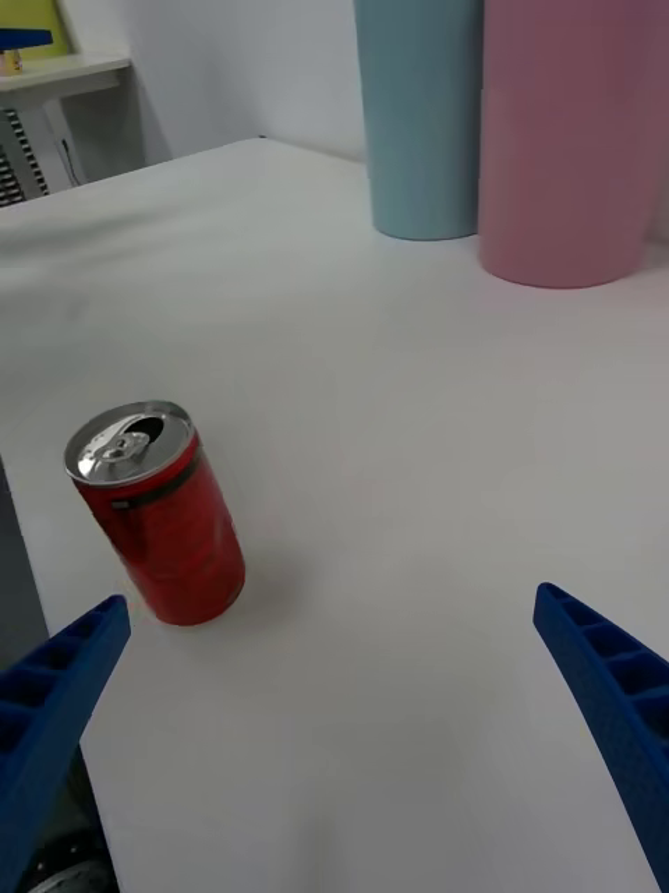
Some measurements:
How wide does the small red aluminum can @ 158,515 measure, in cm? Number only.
5.1
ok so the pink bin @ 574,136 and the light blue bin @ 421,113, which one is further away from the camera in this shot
light blue bin
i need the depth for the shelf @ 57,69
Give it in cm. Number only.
150.6
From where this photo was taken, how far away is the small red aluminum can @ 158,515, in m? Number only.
0.215
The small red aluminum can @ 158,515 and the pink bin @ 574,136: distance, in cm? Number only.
40.6
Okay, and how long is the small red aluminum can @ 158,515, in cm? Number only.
10.8
